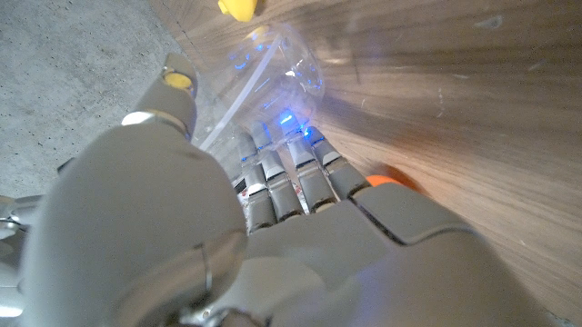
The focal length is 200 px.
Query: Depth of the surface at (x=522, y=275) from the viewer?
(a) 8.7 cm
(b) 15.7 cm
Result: b
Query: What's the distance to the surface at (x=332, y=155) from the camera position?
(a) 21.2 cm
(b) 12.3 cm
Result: b
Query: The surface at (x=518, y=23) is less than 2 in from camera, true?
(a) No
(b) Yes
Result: a
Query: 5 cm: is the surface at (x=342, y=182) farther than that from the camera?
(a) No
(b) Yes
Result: b
